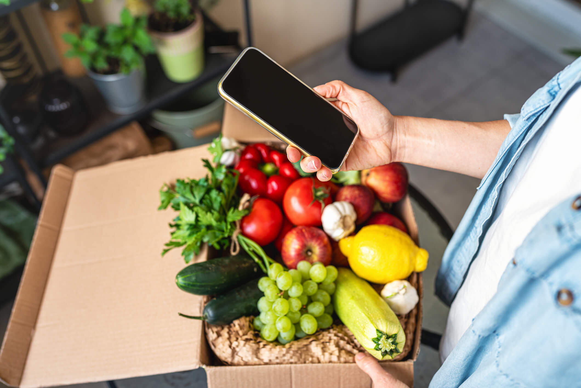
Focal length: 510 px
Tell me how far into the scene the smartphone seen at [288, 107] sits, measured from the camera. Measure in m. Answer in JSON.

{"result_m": 0.545}

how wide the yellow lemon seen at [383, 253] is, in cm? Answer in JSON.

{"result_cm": 6.4}

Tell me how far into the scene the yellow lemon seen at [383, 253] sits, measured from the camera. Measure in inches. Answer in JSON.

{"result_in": 21.8}

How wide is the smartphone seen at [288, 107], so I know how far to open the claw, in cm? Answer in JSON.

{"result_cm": 6.3}

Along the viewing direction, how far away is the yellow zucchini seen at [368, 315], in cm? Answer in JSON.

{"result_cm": 51.8}

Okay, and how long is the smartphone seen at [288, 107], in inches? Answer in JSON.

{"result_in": 6.1}

